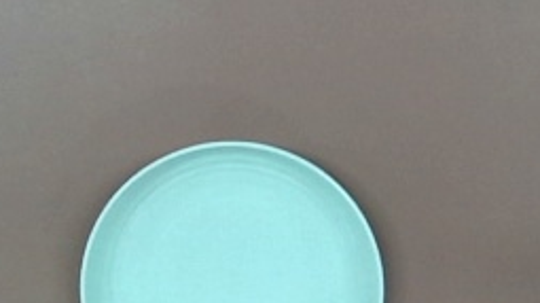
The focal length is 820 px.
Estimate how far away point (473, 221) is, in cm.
55.4
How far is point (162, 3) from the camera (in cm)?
53.9
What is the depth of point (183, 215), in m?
0.551
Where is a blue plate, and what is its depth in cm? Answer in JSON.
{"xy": [231, 289], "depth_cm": 55.8}
